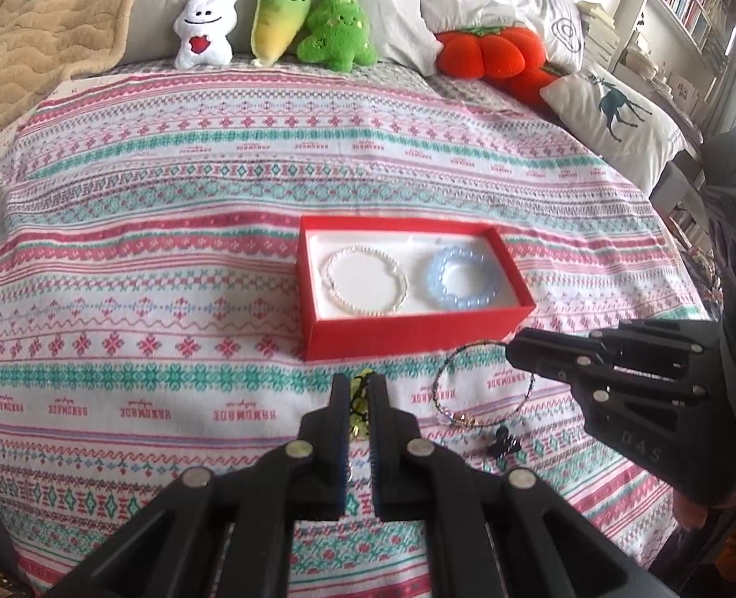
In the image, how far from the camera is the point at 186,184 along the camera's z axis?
0.861 feet

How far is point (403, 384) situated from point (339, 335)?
64 millimetres

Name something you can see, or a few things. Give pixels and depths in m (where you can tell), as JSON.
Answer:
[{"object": "red pumpkin cushion", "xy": [483, 50], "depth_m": 0.612}, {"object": "beige blanket", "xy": [22, 45]}, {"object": "red box", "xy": [403, 335], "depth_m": 0.222}, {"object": "pearl bracelet", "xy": [366, 281]}, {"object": "blue bead bracelet", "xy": [461, 278]}, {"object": "green bead bracelet", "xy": [359, 394]}]

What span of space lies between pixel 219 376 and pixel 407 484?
161 mm

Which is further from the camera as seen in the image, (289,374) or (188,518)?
(289,374)

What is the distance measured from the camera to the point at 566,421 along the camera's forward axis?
0.803 ft

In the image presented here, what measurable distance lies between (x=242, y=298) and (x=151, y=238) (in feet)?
0.338

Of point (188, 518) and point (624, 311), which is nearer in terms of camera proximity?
point (188, 518)

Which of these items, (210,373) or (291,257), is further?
(291,257)

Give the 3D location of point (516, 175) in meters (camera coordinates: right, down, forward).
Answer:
(0.226, -0.187, 0.443)

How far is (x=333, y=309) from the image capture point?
0.216m

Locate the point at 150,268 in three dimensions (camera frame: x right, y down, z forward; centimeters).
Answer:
(-17.1, -2.5, 21.9)

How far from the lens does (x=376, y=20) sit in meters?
0.519

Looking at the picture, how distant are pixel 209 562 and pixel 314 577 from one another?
13.9 centimetres

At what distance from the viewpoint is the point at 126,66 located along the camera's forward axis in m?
0.407

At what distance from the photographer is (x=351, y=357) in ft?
0.771

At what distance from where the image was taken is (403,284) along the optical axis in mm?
243

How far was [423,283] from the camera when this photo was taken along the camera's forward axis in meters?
0.250
